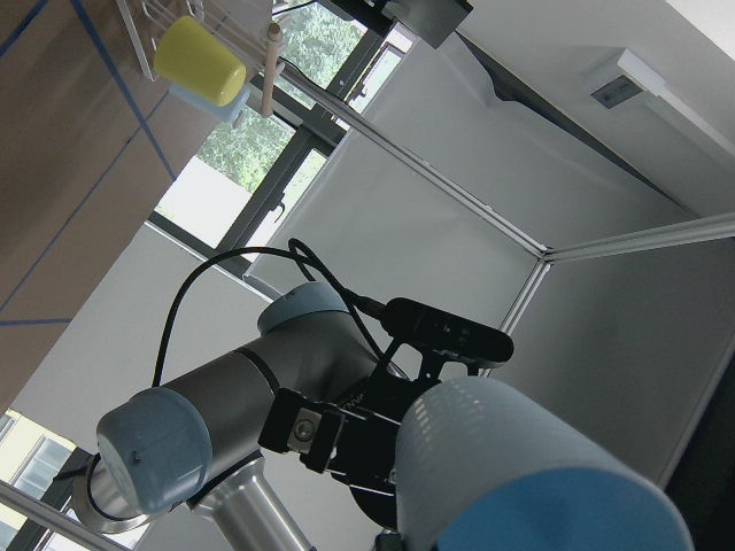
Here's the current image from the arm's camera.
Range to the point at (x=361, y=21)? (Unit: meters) The point at (x=361, y=21) sits about 1.15 m away.
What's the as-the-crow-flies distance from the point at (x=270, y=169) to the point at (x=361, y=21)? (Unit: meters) It comes to 1.66 m.
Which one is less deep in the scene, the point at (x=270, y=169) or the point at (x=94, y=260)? The point at (x=94, y=260) is nearer the lens.
